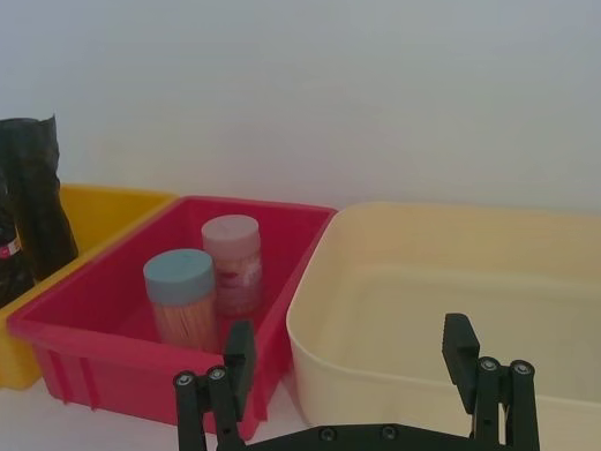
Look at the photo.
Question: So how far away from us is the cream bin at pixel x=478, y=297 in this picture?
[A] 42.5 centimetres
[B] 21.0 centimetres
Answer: [A] 42.5 centimetres

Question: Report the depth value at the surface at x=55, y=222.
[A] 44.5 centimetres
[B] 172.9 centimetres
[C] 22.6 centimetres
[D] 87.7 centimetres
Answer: [A] 44.5 centimetres

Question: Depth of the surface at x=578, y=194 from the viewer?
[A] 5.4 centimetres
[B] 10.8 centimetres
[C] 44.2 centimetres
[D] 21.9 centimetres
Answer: [C] 44.2 centimetres

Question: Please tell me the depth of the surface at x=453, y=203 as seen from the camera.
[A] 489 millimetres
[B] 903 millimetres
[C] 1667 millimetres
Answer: [A] 489 millimetres

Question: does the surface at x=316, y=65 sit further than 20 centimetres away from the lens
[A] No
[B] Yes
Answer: [B] Yes

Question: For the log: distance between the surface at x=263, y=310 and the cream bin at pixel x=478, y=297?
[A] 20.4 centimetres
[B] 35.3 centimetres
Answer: [A] 20.4 centimetres

